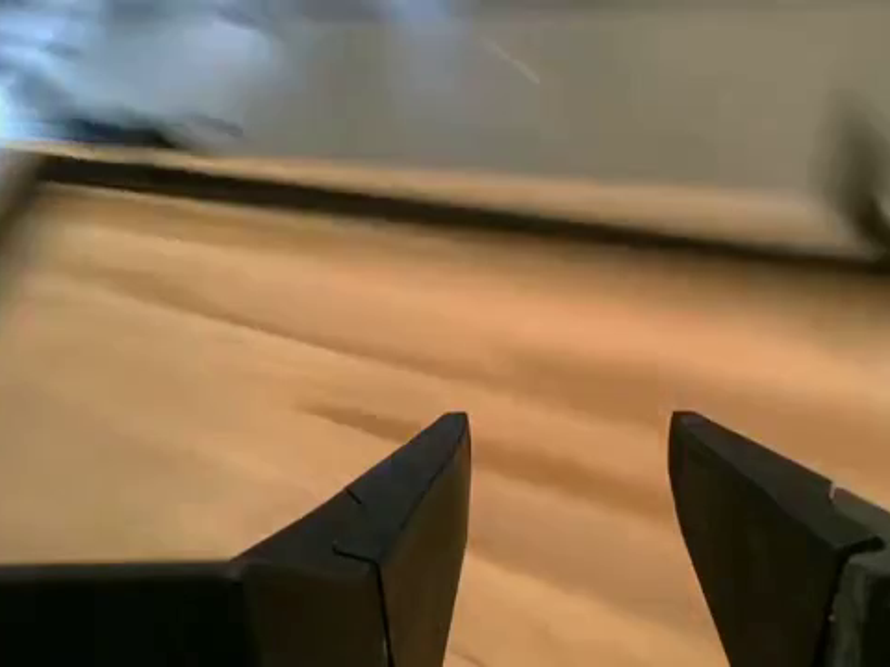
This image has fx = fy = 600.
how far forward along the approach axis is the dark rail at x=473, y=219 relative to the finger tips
31.6cm more.
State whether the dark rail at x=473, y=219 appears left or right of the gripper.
The answer is left.
